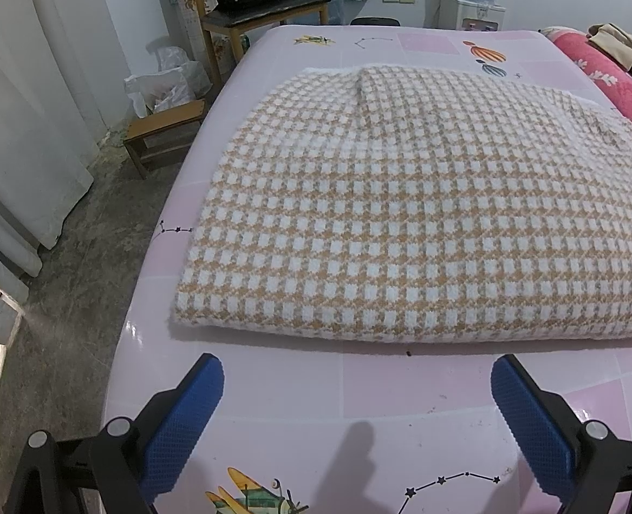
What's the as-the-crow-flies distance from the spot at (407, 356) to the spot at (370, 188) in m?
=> About 0.106 metres apart.
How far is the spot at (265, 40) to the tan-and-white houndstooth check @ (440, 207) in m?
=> Somewhere around 0.501 metres.
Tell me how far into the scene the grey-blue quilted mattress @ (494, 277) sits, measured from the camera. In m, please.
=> I'd need a view that shows the grey-blue quilted mattress, and this one doesn't.
